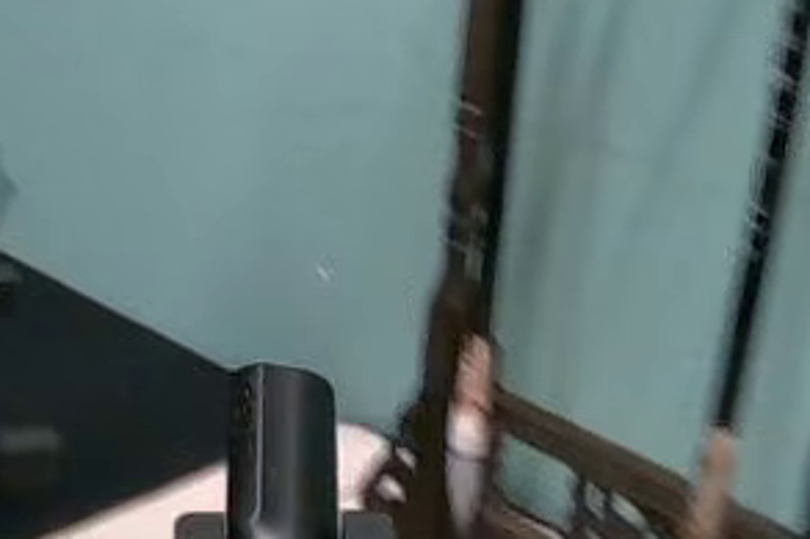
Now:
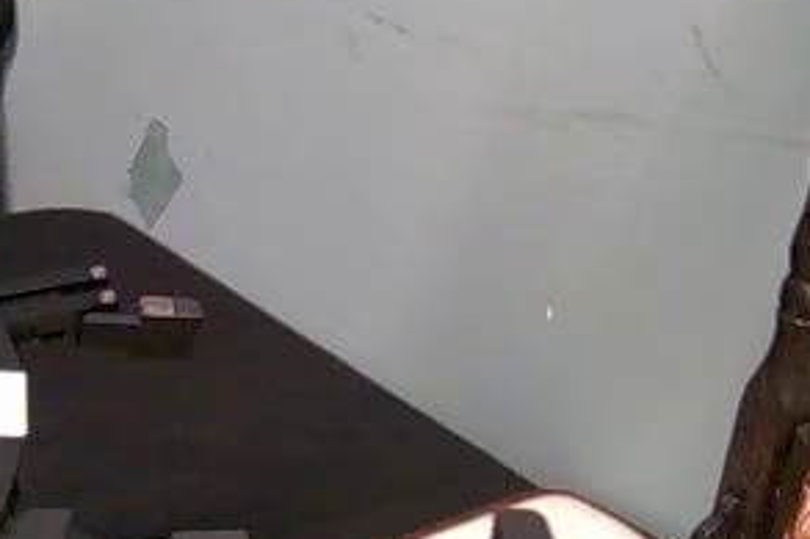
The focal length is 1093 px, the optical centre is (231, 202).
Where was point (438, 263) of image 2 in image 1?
[233, 241]
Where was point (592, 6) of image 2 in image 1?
[333, 20]
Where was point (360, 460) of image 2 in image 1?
[176, 410]
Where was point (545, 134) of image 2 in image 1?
[307, 125]
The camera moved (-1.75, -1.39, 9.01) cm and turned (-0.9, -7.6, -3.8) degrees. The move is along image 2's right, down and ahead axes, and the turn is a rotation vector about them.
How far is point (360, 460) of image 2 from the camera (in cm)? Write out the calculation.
Same point in image 1: (176, 410)
Lens distortion: small
Without the rotation = (176, 410) rotated by (0.9, 7.6, 3.8) degrees = (308, 393)
Disparity in y = 393 − 460 = -67 px
Pixels from centre = 393 − 202 = 191 px
Depth = (focal length × move down − pixels from centre × move ahead) ÷ disparity = (1093 × (-1.39) − 191 × 9.01) ÷ (-67) = (-1519.27 − 1720.91) ÷ (-67) = -3240.18 ÷ (-67) = 48.4 cm
